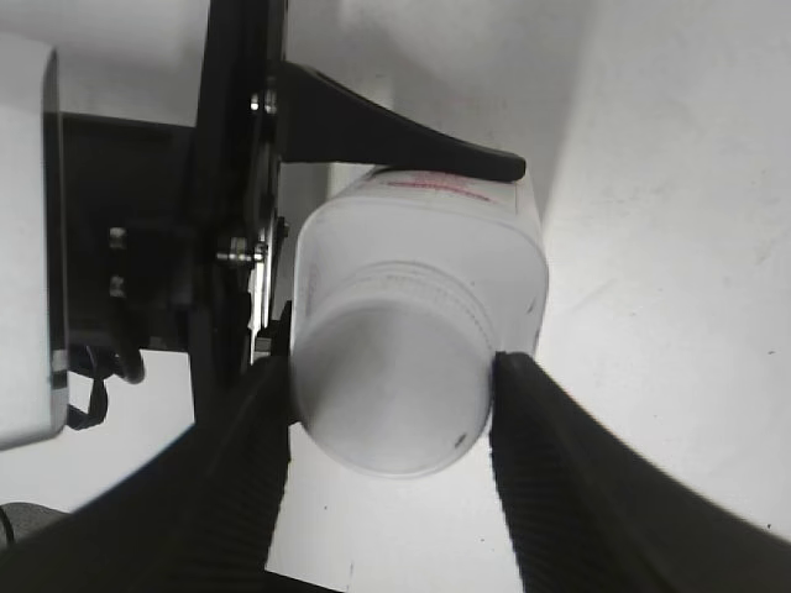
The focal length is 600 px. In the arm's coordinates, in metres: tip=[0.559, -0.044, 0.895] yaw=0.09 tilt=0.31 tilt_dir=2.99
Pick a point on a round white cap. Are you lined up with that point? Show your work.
Round white cap: at (389, 383)
Spot straight below the gripper: (392, 401)
Offset right in the picture ≈ 0.001 m
Offset up in the picture ≈ 0.006 m
Picture right, in the arm's axes = (cos(yaw), sin(yaw)) = (cos(0.09), sin(0.09)) = (0.996, 0.090)
Picture up, in the arm's axes = (-sin(yaw), cos(yaw)) = (-0.090, 0.996)
Move = offset right * picture right + offset up * picture up = 0.001 * (0.996, 0.090) + 0.006 * (-0.090, 0.996) = (0.000, 0.006) m
New position = tip + move = (0.559, -0.044) + (0.000, 0.006) = (0.559, -0.038) m
Length of the move = sqrt(0.000^2 + 0.006^2) = 0.006 m
Lined up (within 0.02 m)? 0.006 < 0.02, so yes
